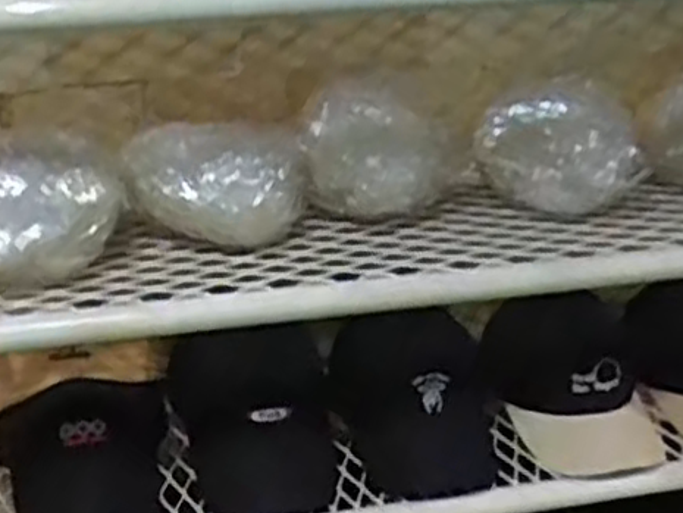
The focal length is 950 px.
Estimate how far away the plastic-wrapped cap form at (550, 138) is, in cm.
98.3
